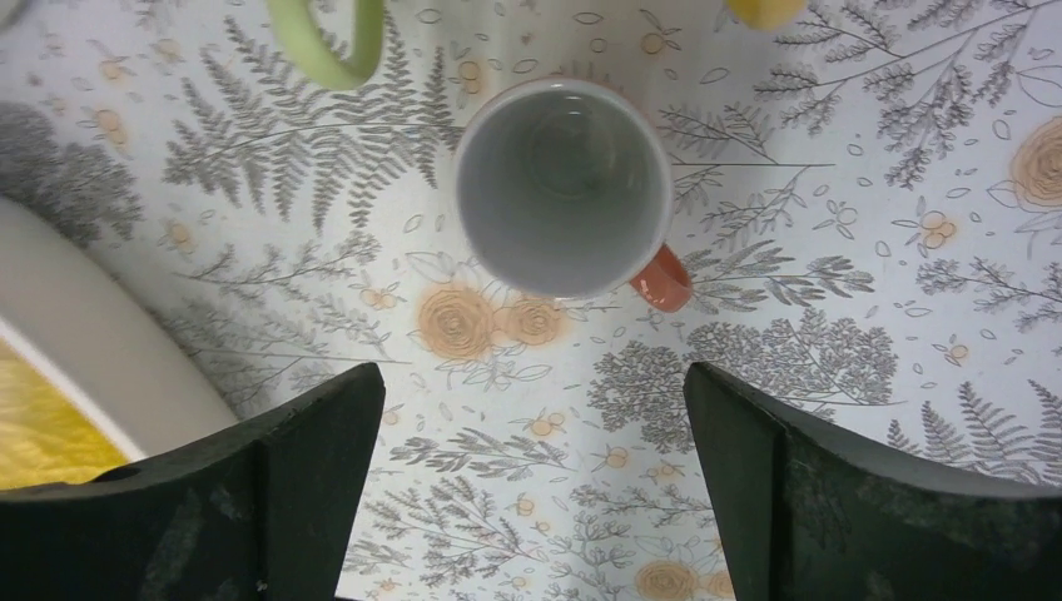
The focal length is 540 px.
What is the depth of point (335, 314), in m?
0.293
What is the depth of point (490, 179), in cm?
17.6
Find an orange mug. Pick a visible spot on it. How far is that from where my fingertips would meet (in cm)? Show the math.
Where the fingertips would meet: pixel (533, 373), depth ≈ 14.9 cm
Orange mug: pixel (547, 224), depth ≈ 20.0 cm
Forward = object depth - fingertip depth = 20.0 - 14.9 = 5.1 cm
Right of the fingertips ≈ 0.5 cm
Down from the fingertips ≈ -4.9 cm
Total distance = √(forward² + right² + down²) = √(5.1² + 0.5² + (-4.9)²) = 7.1 cm
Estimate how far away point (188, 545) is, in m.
0.068
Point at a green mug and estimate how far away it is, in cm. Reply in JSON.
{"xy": [337, 74], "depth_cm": 16.4}
